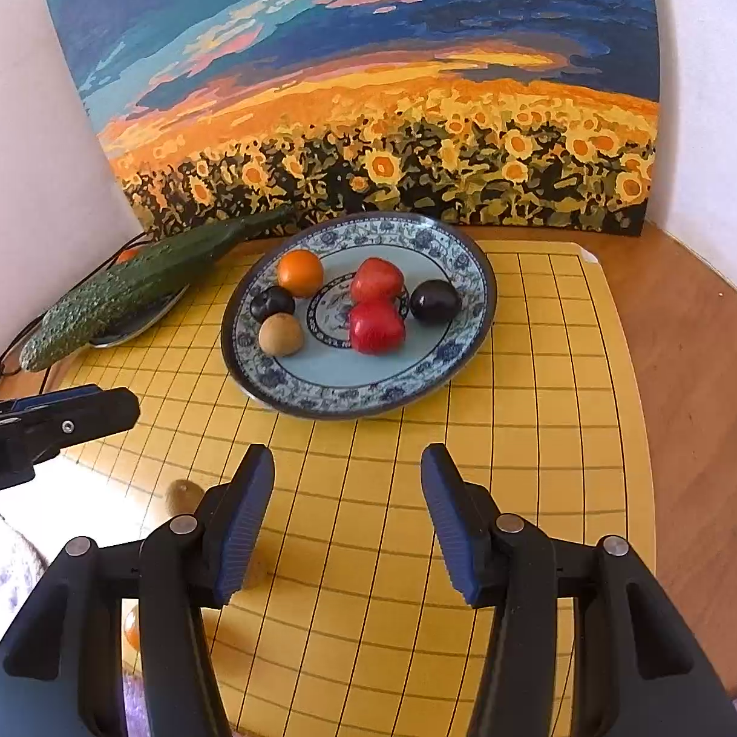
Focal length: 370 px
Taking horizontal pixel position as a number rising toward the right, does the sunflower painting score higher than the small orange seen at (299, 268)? Yes.
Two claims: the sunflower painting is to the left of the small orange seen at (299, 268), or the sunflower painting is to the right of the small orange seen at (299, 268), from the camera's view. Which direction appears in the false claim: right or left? Left.
